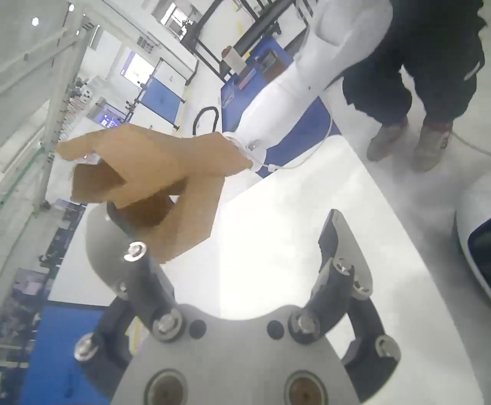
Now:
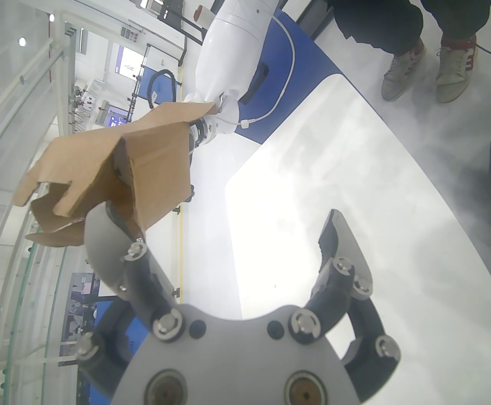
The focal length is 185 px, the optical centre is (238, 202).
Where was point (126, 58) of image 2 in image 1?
[135, 64]
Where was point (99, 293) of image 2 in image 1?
[50, 297]
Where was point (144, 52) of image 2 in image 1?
[155, 64]
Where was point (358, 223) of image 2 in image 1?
hidden
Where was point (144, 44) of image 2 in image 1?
[157, 57]
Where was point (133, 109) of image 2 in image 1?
[132, 114]
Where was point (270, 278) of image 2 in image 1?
[257, 306]
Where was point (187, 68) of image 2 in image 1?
[193, 90]
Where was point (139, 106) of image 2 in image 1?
[138, 113]
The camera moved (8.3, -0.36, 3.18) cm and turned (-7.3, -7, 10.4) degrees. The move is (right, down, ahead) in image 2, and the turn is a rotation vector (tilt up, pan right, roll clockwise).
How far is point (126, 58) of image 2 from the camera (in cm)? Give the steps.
Match in image 1: (135, 64)
Lens distortion: too large to triangulate
Depth ~ 510.2 cm
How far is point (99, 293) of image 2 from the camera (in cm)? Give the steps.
Match in image 1: (50, 297)
Lens distortion: too large to triangulate
Depth ~ 233.3 cm
